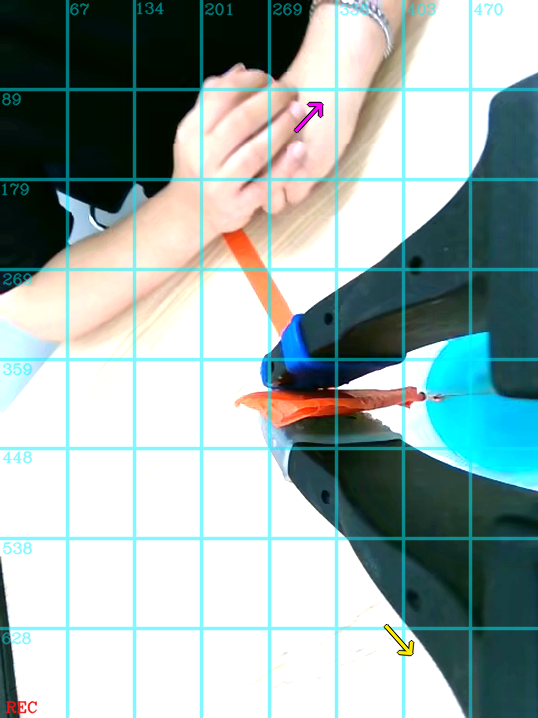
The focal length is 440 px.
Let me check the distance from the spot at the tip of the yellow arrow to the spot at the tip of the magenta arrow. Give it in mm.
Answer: As the crow flies, the spot at the tip of the yellow arrow to the spot at the tip of the magenta arrow is 357 millimetres.
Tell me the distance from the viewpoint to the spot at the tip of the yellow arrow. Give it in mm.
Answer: In this image, the depth of the spot at the tip of the yellow arrow is roughly 262 millimetres.
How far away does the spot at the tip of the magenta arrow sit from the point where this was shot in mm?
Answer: Seen from the camera, the spot at the tip of the magenta arrow lies at a depth of 297 millimetres.
